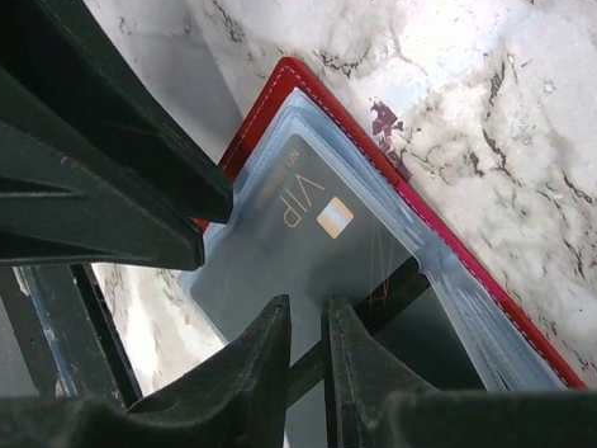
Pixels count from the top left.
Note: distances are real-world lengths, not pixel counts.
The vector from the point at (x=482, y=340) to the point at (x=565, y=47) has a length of 75 mm.
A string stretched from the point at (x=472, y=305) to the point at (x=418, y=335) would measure 17 mm.
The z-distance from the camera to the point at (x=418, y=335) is 138 mm.
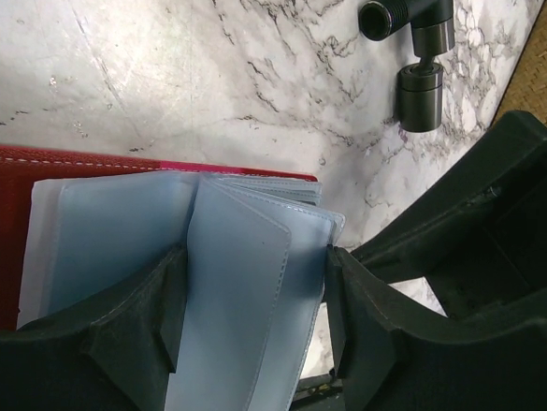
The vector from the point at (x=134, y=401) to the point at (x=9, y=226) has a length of 61 mm.
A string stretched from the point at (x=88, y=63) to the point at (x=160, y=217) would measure 54 mm.
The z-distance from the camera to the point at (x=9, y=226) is 103 mm.
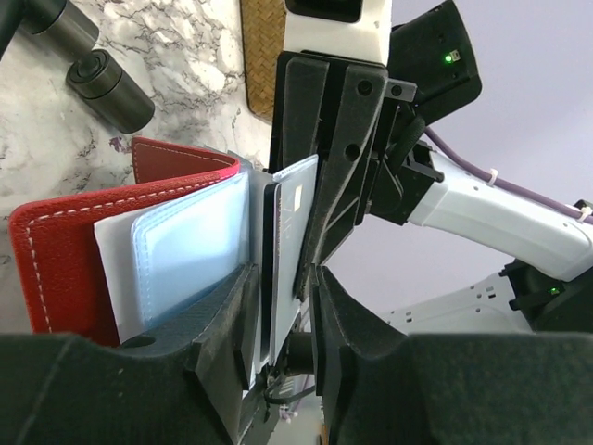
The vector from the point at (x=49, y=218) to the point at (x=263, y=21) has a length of 426 mm.
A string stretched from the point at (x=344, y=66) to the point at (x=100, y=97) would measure 131 mm.
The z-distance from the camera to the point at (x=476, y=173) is 336 mm.
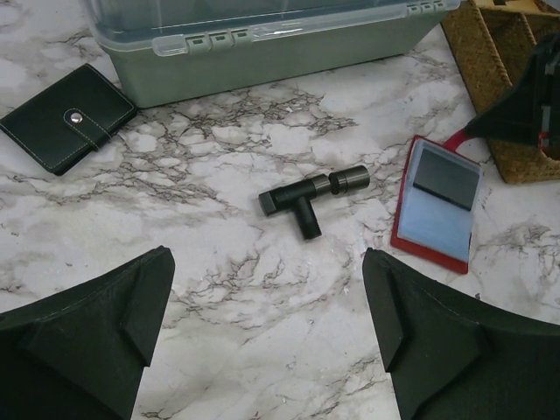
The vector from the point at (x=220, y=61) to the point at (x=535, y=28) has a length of 542 mm.
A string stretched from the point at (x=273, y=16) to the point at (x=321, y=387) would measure 351 mm.
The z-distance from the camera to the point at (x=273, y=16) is 308 mm.
